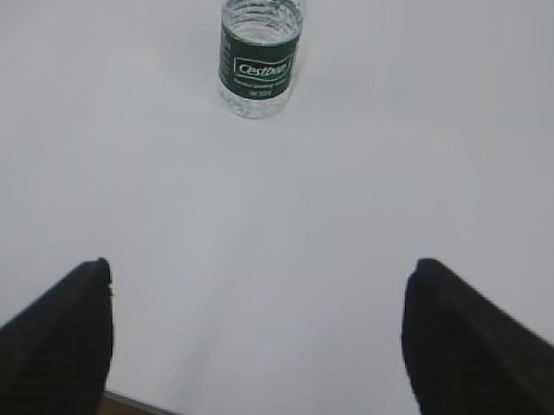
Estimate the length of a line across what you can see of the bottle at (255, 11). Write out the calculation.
Actual size ≈ 5.4 cm
Opposite edges: (223, 9), (302, 14)
Apparent size = √((302 − 223)² + (14 − 9)²) = 79 px
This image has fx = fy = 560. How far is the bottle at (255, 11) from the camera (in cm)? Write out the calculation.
Distance from the camera = focal length × actual size / apparent size = 560 × 5.4 / 79 = 38.3 cm
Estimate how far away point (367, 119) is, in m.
0.46
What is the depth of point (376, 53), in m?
0.51
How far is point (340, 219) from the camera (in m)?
0.40
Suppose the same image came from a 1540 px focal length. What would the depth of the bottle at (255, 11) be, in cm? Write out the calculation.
Distance from the camera = focal length × actual size / apparent size = 1540 × 5.4 / 79 = 105.3 cm
